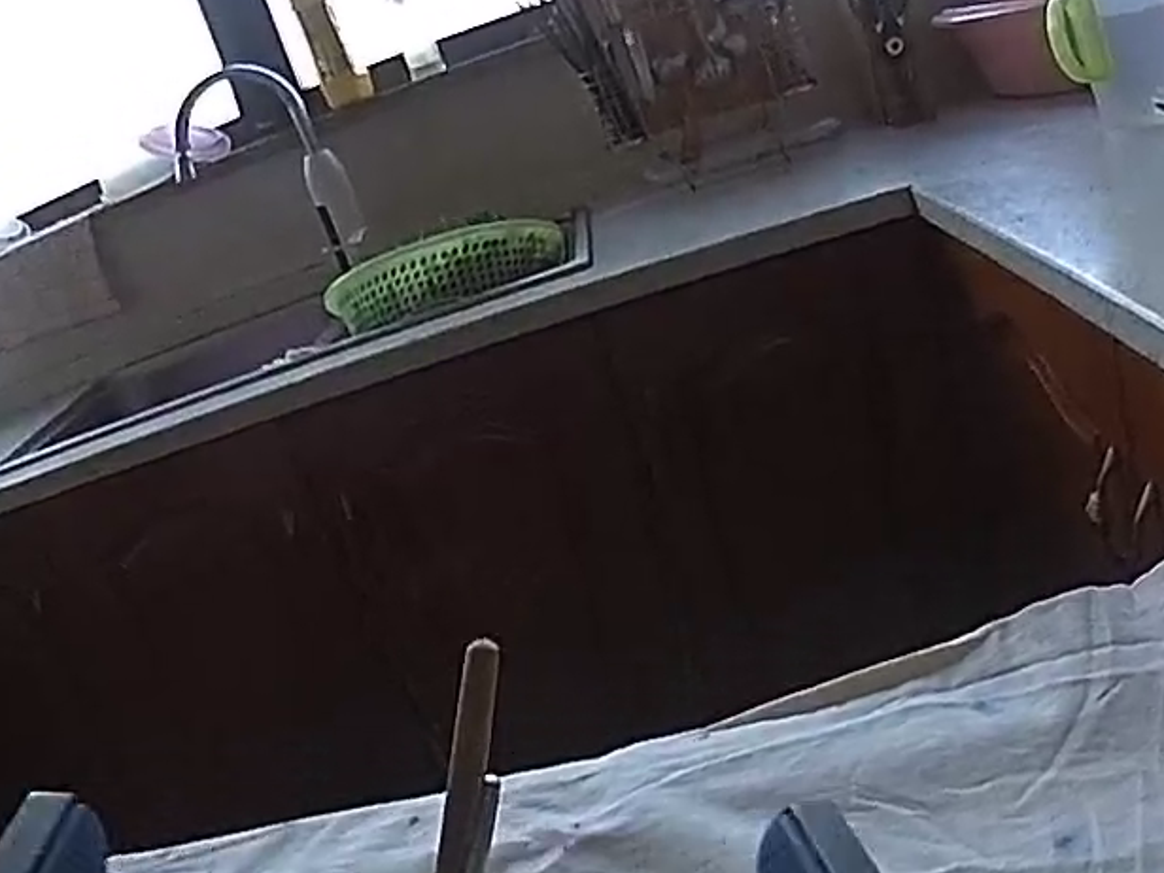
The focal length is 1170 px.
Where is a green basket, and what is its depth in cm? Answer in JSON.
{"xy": [462, 265], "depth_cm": 127.7}
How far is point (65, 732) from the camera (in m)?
1.457
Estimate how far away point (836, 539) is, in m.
1.228
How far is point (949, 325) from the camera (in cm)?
110.0
